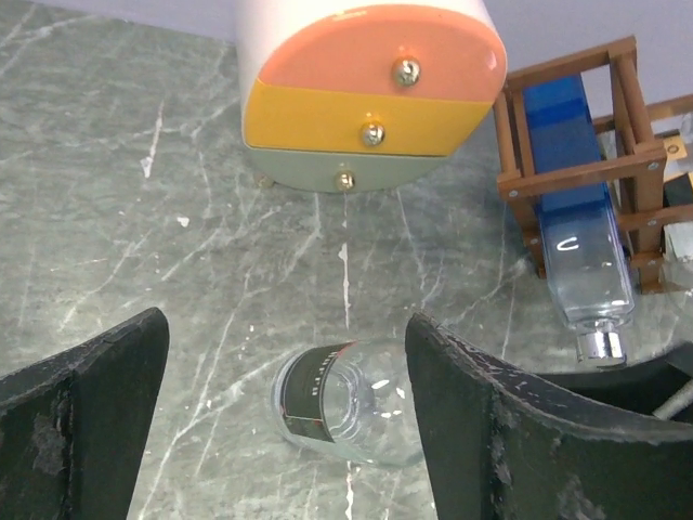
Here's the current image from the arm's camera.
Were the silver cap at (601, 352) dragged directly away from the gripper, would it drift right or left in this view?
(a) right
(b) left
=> a
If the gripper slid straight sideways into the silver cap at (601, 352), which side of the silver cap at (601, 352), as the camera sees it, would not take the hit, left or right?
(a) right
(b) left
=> a
